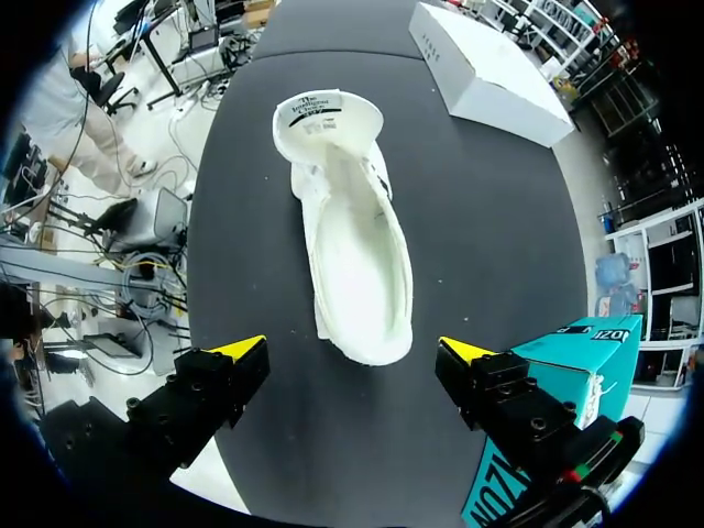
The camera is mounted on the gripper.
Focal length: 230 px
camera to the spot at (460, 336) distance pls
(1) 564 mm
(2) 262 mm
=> (2)
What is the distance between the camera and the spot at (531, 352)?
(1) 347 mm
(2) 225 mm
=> (2)
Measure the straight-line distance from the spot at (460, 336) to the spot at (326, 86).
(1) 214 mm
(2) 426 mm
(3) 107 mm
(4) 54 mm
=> (2)
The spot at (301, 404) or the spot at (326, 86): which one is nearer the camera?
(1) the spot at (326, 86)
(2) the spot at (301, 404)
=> (2)
